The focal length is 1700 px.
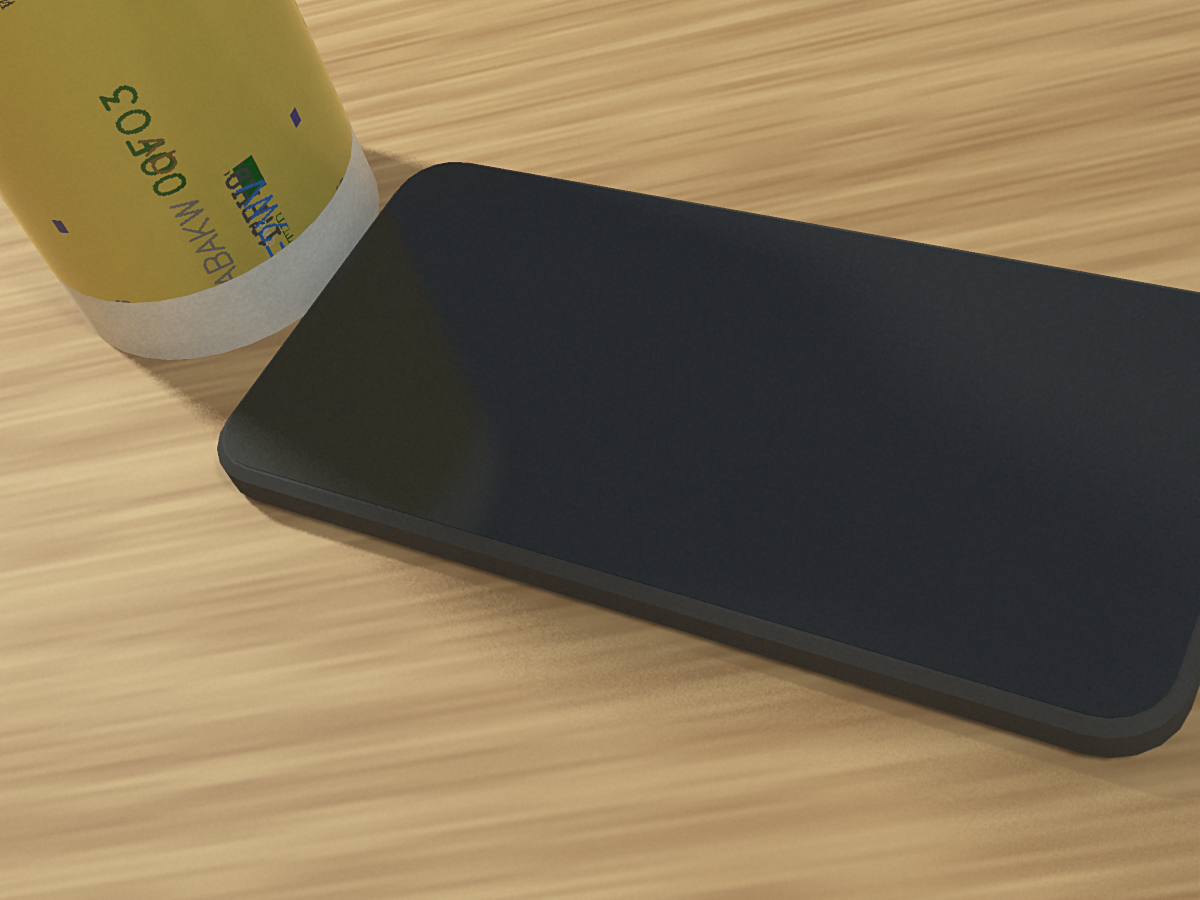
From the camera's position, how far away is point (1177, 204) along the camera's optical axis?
0.886ft

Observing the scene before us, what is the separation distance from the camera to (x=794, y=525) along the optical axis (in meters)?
0.238

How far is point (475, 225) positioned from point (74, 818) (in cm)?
11.7

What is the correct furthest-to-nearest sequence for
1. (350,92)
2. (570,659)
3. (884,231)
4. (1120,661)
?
(350,92)
(884,231)
(570,659)
(1120,661)

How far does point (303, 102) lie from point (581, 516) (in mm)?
91

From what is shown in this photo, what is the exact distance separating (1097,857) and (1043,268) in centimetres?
9.2

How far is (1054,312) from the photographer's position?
25.1 centimetres

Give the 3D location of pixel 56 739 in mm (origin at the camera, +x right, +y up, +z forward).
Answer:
(-82, -44, 256)

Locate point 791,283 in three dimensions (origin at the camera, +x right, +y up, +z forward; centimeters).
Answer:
(3.0, 2.6, 26.8)

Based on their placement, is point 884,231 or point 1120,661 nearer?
point 1120,661

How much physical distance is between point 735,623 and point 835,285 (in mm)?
62

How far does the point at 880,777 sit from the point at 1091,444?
55mm

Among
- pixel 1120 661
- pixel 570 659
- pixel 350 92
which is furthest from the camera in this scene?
pixel 350 92

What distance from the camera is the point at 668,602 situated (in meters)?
0.236

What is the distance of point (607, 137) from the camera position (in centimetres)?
31.3

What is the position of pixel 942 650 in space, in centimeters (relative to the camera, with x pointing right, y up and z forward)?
(4.4, -2.6, 22.0)

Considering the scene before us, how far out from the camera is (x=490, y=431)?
26.3 cm

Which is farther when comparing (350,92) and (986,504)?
(350,92)

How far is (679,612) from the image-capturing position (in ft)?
0.773

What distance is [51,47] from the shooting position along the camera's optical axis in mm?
250

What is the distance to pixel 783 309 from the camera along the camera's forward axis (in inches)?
10.41
